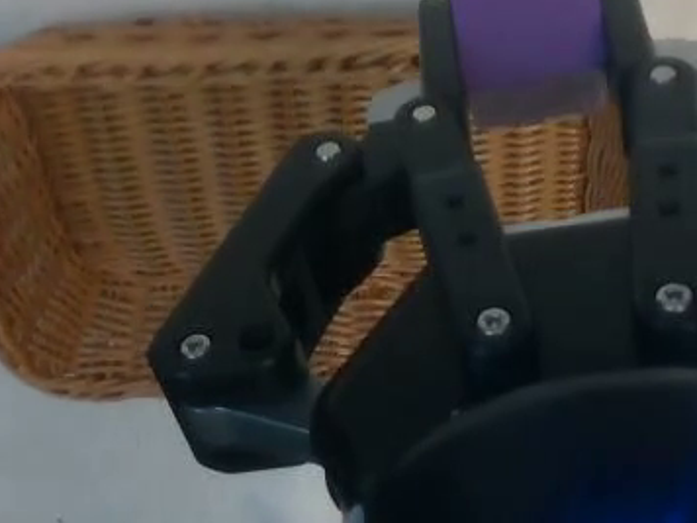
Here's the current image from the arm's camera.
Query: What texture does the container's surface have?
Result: It has a woven texture of interlaced strands.
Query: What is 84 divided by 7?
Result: It's 12
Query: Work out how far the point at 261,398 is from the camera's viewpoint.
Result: 155 millimetres
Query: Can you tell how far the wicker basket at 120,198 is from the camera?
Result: 534 millimetres
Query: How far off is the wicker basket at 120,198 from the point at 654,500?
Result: 448 millimetres
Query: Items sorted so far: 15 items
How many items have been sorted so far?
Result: So far, 15 items have been sorted.
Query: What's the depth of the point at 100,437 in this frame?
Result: 666 millimetres
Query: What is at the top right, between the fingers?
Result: It is a purple block.
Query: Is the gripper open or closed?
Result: Closed around an object
